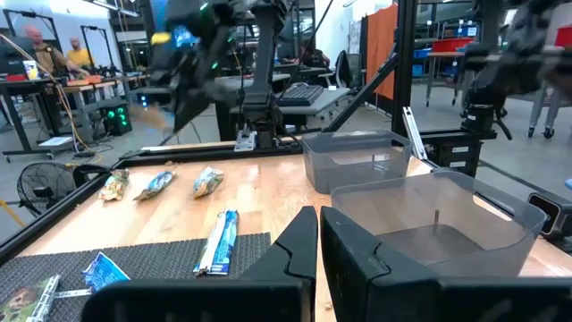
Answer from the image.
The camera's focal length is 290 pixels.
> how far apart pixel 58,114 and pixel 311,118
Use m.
3.901
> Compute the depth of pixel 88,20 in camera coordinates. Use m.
3.921
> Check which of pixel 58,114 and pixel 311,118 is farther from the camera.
pixel 58,114
